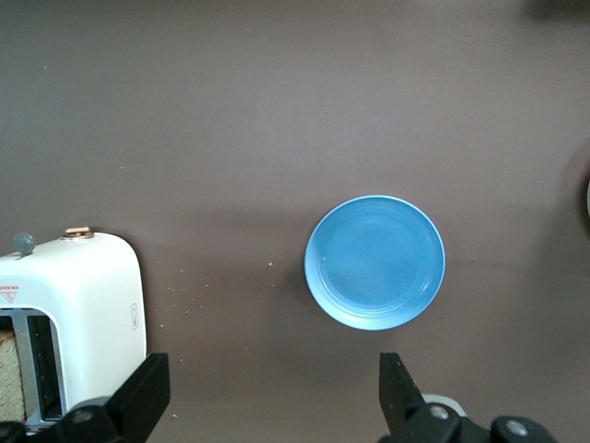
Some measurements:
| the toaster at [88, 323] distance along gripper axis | 23.4 cm |
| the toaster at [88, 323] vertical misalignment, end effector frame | down: 7.0 cm |
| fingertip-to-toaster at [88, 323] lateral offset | left: 23.0 cm |
